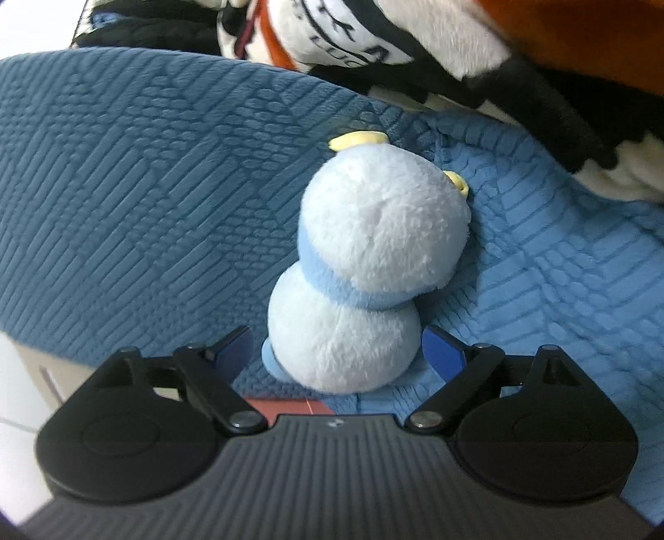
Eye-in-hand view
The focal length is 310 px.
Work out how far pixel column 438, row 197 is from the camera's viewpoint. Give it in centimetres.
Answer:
15.6 centimetres
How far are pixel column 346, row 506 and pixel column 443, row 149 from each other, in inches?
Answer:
9.5 inches
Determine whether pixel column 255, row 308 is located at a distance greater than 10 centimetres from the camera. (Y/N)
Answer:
Y
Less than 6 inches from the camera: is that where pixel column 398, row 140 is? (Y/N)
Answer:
N
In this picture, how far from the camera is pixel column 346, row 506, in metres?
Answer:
0.035 metres
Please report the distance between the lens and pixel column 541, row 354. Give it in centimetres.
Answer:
7.7 centimetres
